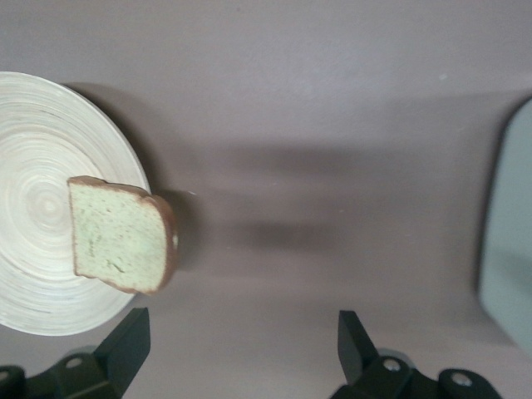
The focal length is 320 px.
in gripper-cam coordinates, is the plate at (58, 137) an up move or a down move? Up
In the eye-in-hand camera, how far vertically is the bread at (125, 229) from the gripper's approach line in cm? Up 0.7 centimetres
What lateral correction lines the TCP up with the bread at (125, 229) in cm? Left 14.3 centimetres
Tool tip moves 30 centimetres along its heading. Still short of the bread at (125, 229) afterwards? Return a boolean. False
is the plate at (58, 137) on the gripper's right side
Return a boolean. False
